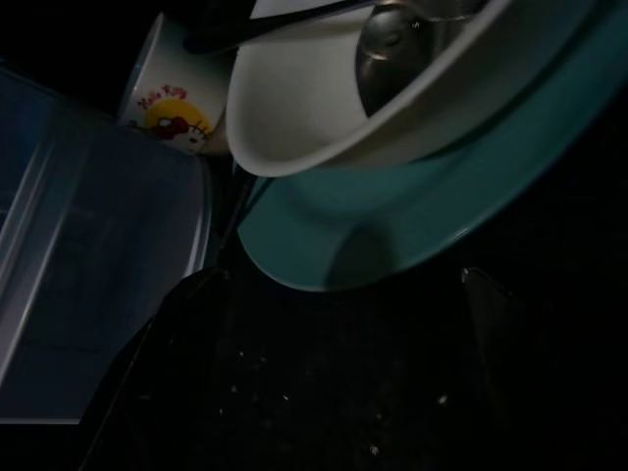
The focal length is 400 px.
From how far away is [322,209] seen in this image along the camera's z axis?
17.5 cm

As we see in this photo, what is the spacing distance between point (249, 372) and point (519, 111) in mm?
164

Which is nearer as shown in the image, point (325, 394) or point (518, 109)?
point (518, 109)

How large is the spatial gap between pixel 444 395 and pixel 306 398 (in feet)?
0.212

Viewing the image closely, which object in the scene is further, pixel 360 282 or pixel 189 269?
pixel 189 269

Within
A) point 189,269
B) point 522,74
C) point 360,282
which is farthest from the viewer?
point 189,269

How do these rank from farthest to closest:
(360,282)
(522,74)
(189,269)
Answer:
(189,269) > (360,282) > (522,74)

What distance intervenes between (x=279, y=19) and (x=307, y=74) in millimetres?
25

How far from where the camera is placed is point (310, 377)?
0.543 feet

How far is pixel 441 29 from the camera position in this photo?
141 millimetres

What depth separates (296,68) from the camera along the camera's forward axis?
0.181 metres

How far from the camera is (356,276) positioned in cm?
13.6

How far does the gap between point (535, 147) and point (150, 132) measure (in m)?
0.268

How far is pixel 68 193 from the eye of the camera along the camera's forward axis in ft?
0.825

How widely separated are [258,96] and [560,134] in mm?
122

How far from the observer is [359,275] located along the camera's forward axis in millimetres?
135

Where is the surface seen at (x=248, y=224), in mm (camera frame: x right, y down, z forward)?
(-36, -5, 213)

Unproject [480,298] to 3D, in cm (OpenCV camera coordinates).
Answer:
(3.9, 1.5, 9.5)

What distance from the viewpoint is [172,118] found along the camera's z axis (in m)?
0.283

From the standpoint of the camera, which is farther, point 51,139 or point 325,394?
point 51,139

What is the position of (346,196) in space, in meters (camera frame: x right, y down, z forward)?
(0.013, -0.015, 0.166)

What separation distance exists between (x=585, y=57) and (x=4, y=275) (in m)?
0.278

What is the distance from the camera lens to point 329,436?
0.147 meters
